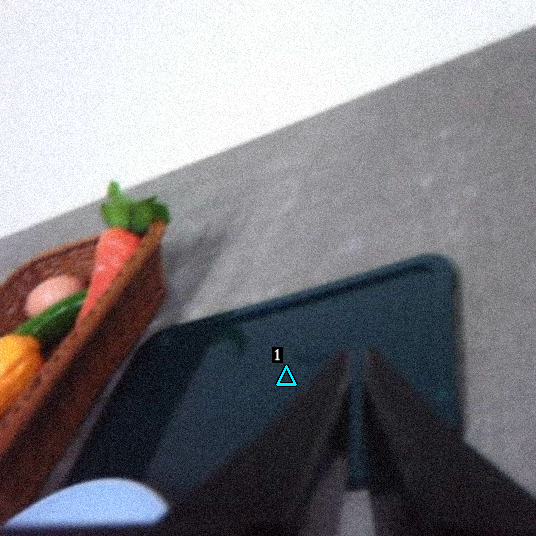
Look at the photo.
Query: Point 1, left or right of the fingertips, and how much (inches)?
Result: left: 1.7 inches
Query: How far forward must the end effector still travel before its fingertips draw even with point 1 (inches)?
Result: 7.9 inches
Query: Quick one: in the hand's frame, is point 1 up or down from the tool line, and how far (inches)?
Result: down: 5.7 inches
